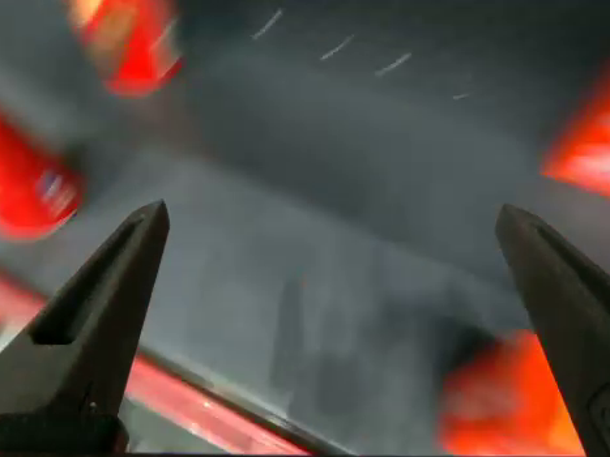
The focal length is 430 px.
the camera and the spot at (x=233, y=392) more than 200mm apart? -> Yes
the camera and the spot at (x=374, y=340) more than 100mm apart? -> Yes
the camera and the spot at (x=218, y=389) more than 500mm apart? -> No
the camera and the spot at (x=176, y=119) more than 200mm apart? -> Yes
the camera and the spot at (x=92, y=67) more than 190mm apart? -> Yes
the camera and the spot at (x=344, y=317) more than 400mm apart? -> No
